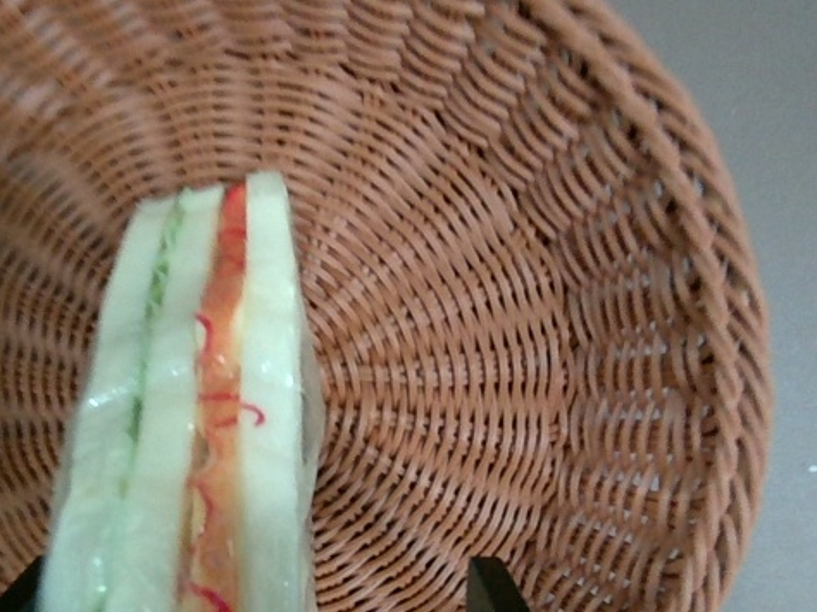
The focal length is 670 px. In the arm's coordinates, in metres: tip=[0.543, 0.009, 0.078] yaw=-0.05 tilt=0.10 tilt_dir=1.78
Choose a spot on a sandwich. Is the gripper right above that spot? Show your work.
Sandwich: at (187, 481)
Going straight down, the gripper lands at: (275, 566)
Gap right in the image: about -0.015 m
Gap up in the image: about 0.027 m
Image right, in the arm's axes = (cos(yaw), sin(yaw)) = (cos(-0.05), sin(-0.05)) = (0.999, -0.050)
Image up, in the arm's axes = (-sin(yaw), cos(yaw)) = (0.050, 0.999)
Move = gap right * image right + gap up * image up = -0.015 * (0.999, -0.050) + 0.027 * (0.050, 0.999) = (-0.014, 0.028) m
Goal = tip + move = (0.543, 0.009) + (-0.014, 0.028) = (0.529, 0.037) m
Length of the move = sqrt((-0.014)^2 + 0.028^2) = 0.031 m
Lined up (within 0.02 m)? 0.031 >= 0.02, so no
